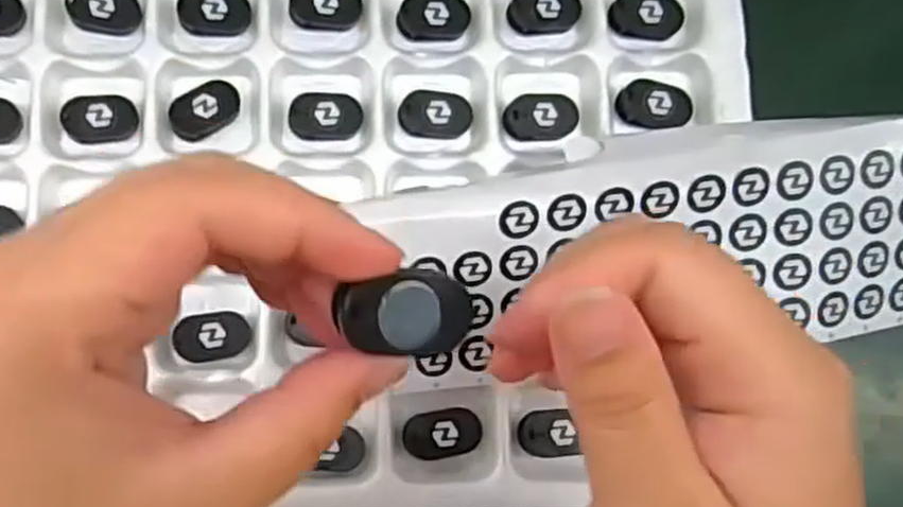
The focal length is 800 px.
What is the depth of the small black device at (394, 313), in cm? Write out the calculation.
Edge pixels: (331, 313), (473, 313)
Physical span ≈ 2.9 cm
Span in pixels = 473 - 331 = 142 px
Depth = focal length · physical span / span in pixels = 800 · 2.9 / 142 = 16.3 cm
